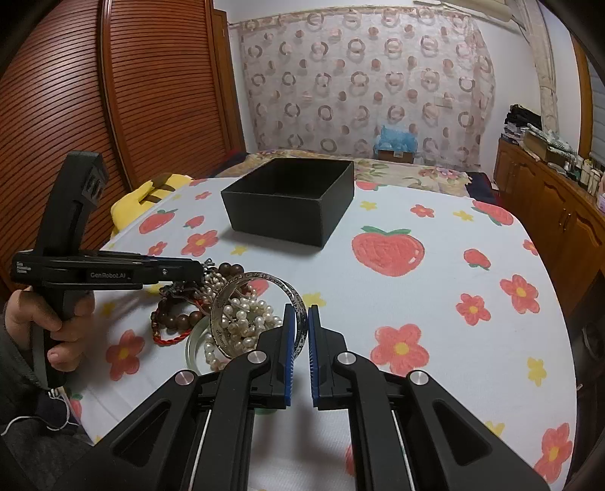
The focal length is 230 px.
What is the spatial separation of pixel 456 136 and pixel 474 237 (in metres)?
1.92

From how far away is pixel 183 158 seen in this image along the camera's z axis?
99.0cm

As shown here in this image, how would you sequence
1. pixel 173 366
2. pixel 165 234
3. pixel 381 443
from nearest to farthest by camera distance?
1. pixel 381 443
2. pixel 173 366
3. pixel 165 234

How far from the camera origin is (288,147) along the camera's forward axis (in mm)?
2140

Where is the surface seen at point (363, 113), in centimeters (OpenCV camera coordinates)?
(54.2, -122.8, 170.8)

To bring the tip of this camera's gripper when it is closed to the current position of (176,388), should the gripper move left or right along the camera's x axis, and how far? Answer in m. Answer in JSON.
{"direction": "left", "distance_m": 0.041}

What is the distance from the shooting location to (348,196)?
0.980ft

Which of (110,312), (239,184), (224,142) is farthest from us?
(224,142)

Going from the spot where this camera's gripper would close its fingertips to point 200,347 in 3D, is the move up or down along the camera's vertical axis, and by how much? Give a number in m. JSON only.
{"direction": "down", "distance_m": 0.038}

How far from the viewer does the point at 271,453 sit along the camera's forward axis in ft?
0.33

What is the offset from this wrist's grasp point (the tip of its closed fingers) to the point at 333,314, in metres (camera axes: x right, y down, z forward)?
(0.025, 0.011, 0.051)

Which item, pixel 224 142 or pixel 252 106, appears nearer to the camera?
pixel 224 142

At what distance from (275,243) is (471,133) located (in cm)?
209.7

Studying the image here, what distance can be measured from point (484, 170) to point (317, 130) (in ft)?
5.29

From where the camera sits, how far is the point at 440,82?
1.24 meters

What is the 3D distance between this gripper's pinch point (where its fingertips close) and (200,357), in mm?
95

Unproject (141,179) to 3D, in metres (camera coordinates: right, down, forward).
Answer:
(-0.684, -0.325, 0.789)

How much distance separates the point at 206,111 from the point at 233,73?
1.19m

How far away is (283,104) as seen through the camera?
1.85m

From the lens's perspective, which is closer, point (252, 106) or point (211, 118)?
point (211, 118)

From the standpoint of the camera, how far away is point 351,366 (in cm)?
7.1

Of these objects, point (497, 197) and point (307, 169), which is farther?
point (497, 197)

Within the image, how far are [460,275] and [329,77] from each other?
2084 mm

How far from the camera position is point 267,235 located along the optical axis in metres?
0.27

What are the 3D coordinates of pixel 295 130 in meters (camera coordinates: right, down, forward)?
(-0.055, -1.185, 2.003)

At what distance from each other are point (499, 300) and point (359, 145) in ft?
6.77

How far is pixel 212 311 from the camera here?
0.13 meters
